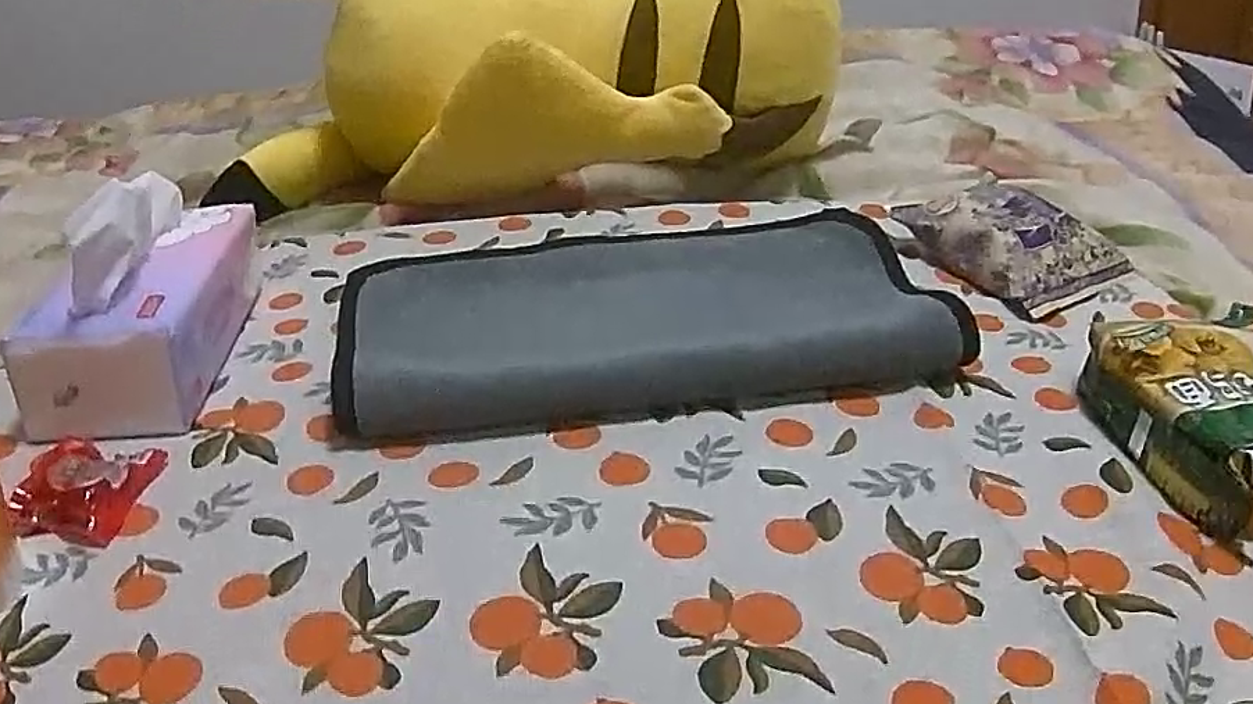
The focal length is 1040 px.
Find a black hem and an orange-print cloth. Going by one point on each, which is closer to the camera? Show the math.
Black hem: at (641, 329), depth ≈ 48.9 cm
Orange-print cloth: at (592, 632), depth ≈ 35.1 cm
Depths: 35.1 < 48.9
Closer to the camera: orange-print cloth
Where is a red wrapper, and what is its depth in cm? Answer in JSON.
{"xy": [85, 486], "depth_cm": 40.2}
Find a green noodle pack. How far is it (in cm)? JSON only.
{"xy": [1238, 417], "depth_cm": 38.4}
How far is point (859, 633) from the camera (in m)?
0.347
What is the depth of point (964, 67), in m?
0.996
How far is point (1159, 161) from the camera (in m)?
0.822
